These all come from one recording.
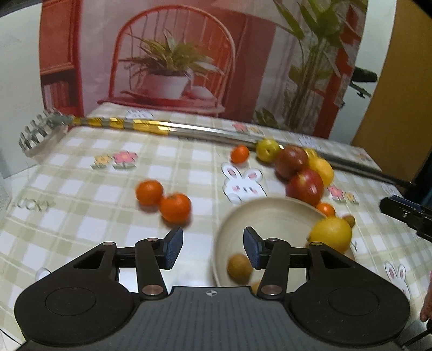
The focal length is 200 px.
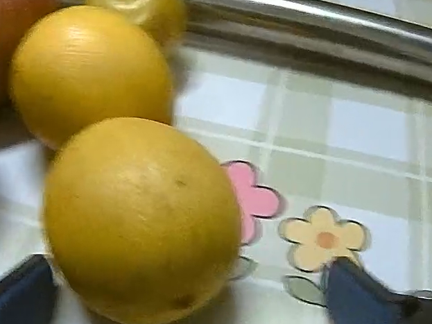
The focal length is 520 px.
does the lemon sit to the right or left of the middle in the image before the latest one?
right

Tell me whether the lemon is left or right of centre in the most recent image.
left

